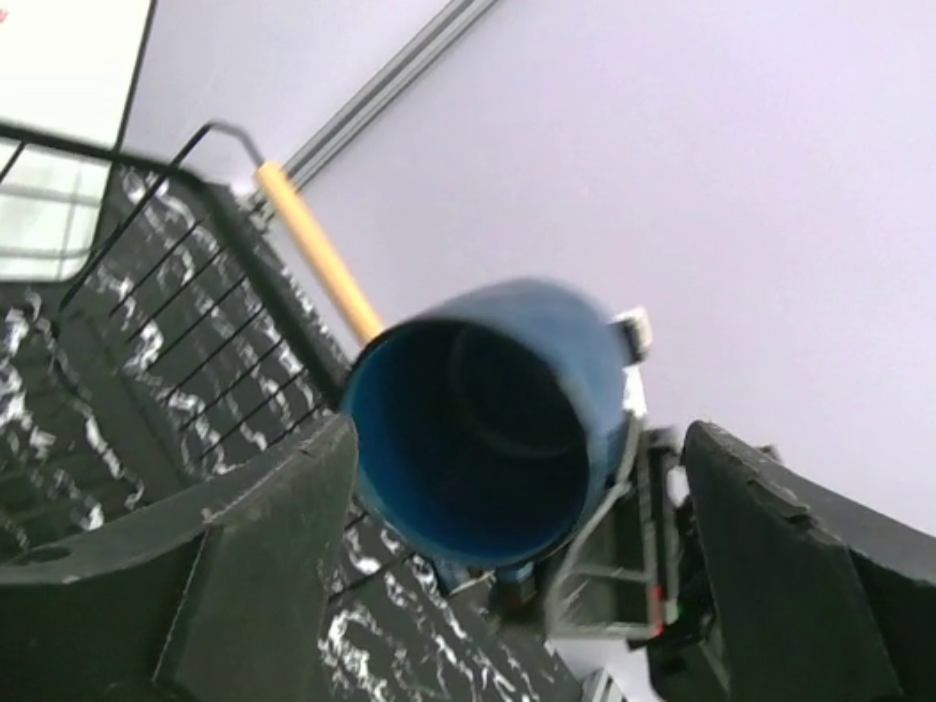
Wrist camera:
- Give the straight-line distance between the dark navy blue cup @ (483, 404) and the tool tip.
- 127 millimeters.
